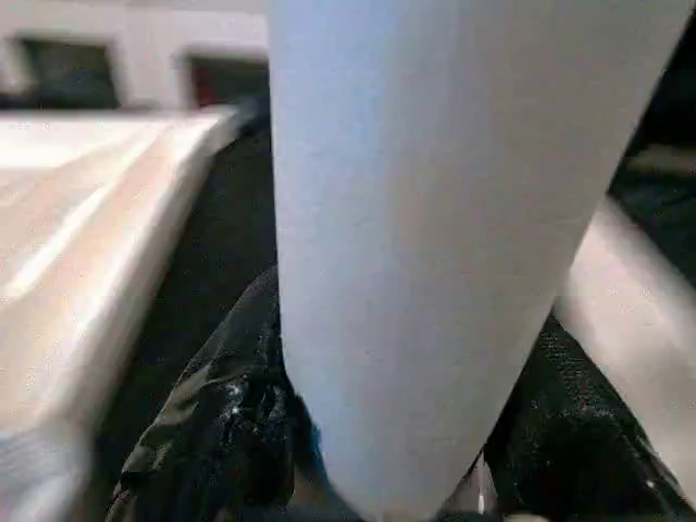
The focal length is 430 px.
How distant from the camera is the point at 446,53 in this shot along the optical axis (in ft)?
0.123

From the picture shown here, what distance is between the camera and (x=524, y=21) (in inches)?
1.42

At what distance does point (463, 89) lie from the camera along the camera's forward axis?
1.53 inches

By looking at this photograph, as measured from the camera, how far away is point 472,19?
3.6 centimetres

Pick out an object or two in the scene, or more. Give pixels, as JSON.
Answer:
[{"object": "leg", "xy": [435, 218]}]

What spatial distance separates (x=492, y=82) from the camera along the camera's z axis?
0.038 m
